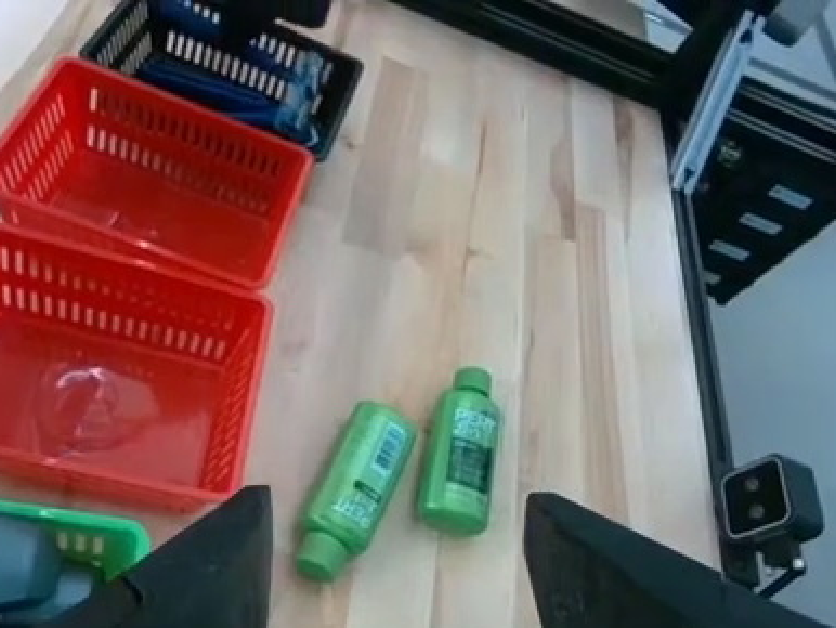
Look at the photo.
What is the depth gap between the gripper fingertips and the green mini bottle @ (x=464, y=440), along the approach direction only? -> 25.7 centimeters more.
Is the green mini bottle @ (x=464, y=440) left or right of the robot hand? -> For the green mini bottle @ (x=464, y=440), it's right.
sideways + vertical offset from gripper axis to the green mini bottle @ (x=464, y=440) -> It's 5.9 centimeters right and 9.9 centimeters down in the gripper's frame.
